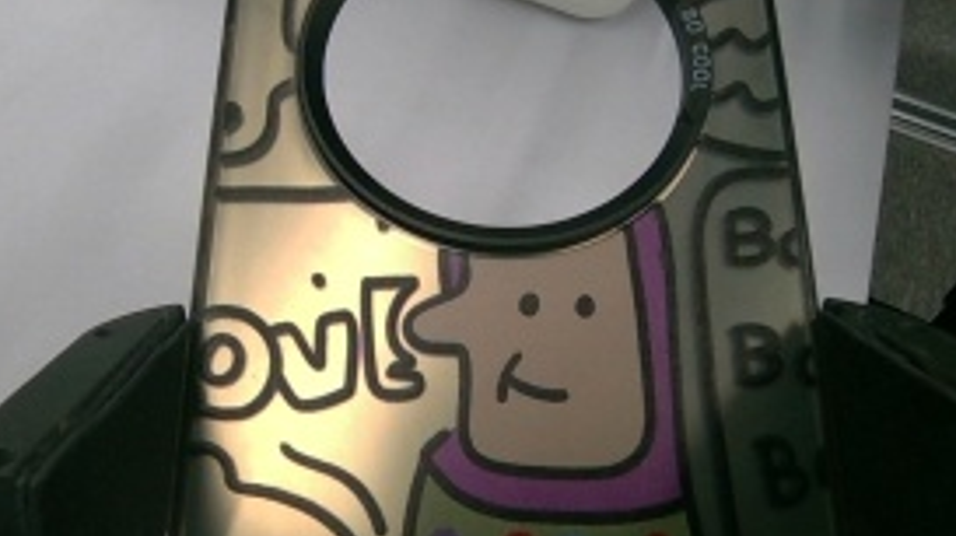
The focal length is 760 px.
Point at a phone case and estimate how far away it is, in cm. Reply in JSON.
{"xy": [506, 527], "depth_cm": 8.0}
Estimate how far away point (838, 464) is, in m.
0.08
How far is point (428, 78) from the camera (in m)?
0.27
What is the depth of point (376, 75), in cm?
27.1
